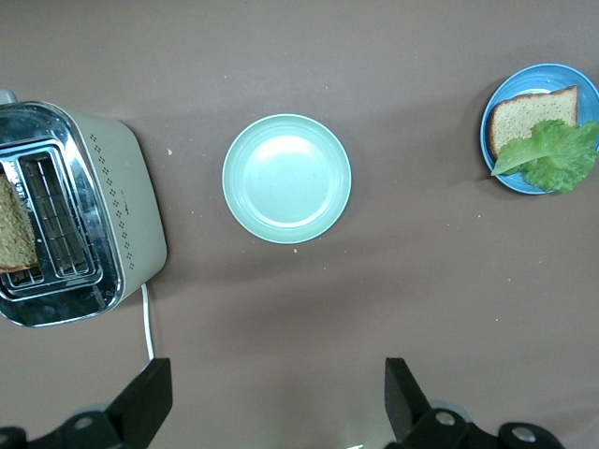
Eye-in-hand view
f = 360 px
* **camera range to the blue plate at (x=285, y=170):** 57.3 centimeters.
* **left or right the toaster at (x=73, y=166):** Left.
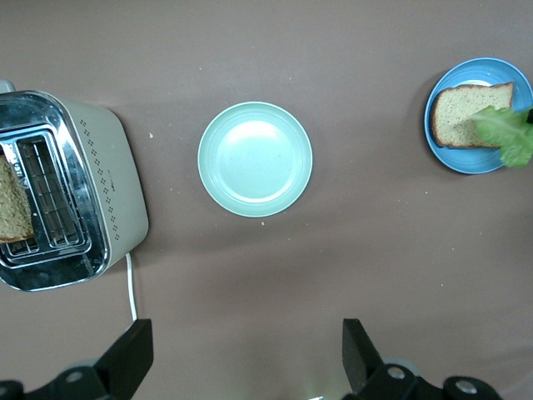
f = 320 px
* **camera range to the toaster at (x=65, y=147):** 39.1 centimeters.
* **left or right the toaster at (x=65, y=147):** Left.
